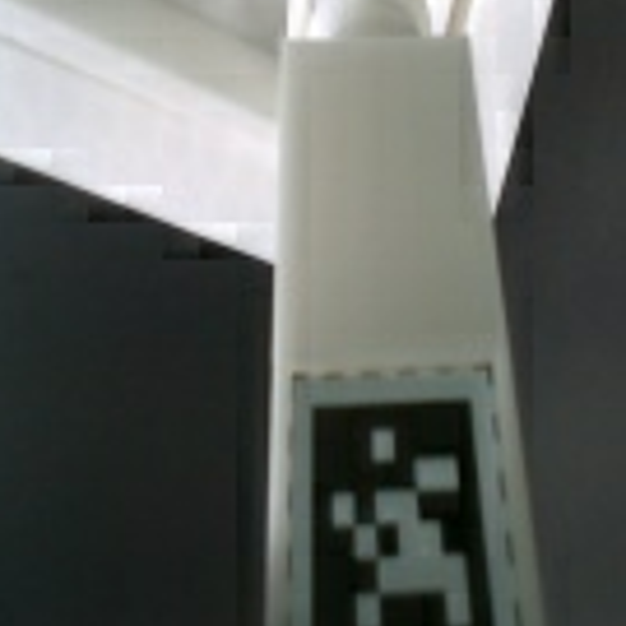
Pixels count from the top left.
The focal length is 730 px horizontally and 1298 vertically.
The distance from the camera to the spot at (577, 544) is 300 millimeters.
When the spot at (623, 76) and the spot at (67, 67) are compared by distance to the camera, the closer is the spot at (67, 67).
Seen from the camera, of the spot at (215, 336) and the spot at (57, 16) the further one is the spot at (215, 336).
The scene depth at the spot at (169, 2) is 221 millimeters.
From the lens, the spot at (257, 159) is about 210 millimeters away.
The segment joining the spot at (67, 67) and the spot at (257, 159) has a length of 52 millimeters.
